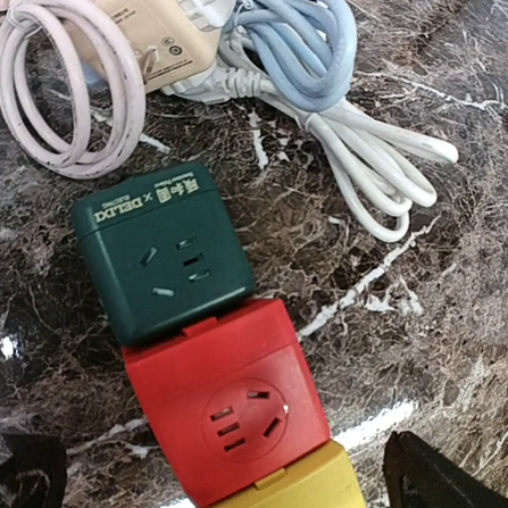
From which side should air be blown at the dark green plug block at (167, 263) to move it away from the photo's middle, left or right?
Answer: right
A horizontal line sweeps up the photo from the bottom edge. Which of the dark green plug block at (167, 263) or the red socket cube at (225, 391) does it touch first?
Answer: the red socket cube
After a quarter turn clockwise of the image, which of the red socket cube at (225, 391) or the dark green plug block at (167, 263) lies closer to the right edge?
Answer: the dark green plug block
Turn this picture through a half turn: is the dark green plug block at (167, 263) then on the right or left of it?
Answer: right
